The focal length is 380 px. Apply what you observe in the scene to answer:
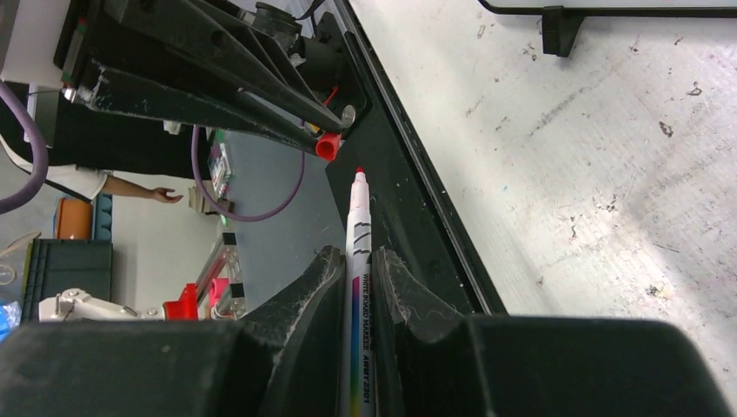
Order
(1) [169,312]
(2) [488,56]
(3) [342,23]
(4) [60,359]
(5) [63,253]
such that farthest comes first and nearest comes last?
(5) [63,253]
(1) [169,312]
(3) [342,23]
(2) [488,56]
(4) [60,359]

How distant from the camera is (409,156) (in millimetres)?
402

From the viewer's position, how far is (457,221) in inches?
13.62

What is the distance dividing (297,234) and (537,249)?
0.39m

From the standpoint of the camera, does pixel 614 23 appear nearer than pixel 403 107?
Yes

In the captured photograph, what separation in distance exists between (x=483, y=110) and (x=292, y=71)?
0.17 m

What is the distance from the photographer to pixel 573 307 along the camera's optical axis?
0.843 ft

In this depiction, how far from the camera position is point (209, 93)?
19.5 cm

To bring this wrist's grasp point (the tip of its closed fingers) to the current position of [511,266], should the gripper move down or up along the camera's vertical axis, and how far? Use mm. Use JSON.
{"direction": "down", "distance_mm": 28}

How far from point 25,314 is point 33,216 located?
25.46 inches

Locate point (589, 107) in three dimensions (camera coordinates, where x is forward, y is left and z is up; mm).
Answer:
(255, -153, 69)

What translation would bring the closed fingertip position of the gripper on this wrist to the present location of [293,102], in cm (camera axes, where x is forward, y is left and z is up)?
(5.5, 3.6, 7.6)

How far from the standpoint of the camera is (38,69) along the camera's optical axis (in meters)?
0.16

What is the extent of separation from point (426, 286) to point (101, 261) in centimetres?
228.0

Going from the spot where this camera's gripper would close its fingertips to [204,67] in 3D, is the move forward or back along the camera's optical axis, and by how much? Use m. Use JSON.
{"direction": "forward", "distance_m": 0.034}

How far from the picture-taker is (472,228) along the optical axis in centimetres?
32.9

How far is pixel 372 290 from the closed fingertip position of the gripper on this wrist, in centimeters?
2.8

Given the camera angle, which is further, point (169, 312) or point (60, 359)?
point (169, 312)

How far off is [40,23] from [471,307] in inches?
12.85

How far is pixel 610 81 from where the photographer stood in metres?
0.25

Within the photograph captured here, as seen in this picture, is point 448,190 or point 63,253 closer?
point 448,190

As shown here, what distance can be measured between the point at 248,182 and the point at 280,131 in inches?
23.75

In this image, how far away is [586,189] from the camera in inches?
10.01

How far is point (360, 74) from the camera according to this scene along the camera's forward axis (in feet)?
1.55

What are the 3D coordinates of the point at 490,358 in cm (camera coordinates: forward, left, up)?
(3.0, -1.0, -1.2)

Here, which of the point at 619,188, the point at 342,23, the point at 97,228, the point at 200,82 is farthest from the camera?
the point at 97,228

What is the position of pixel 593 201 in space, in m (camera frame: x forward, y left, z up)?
(0.251, -0.152, 0.005)
